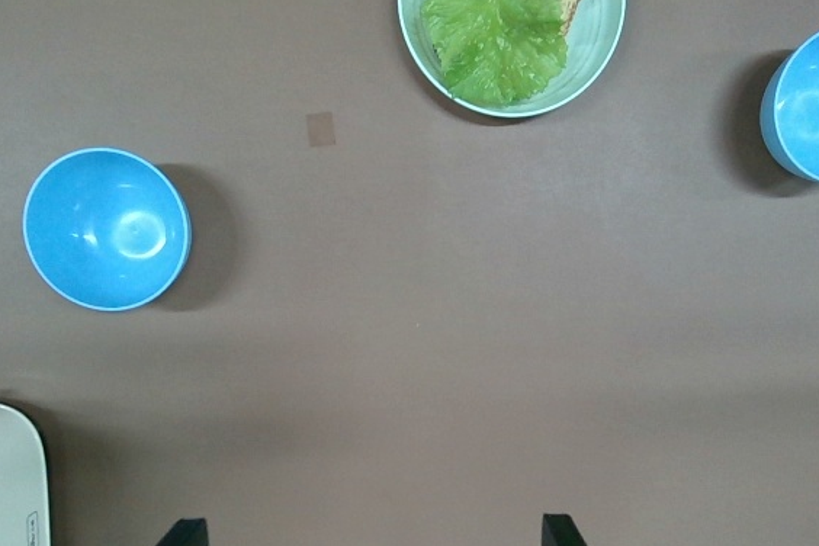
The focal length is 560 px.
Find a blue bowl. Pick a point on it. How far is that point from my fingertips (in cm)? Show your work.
Where the fingertips would meet: pixel (378, 526), depth ≈ 16.4 cm
Blue bowl: pixel (105, 219), depth ≈ 50.3 cm
Forward = object depth − fingertip depth = 50.3 − 16.4 = 33.9 cm
Right of the fingertips ≈ -26.8 cm
Down from the fingertips ≈ -14.7 cm
Straight-line distance = √(forward² + right² + down²) = √(33.9² + (-26.8)² + (-14.7)²) = 45.6 cm
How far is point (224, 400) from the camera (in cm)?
54.2
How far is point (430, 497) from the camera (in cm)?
56.2
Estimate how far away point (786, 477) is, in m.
0.573
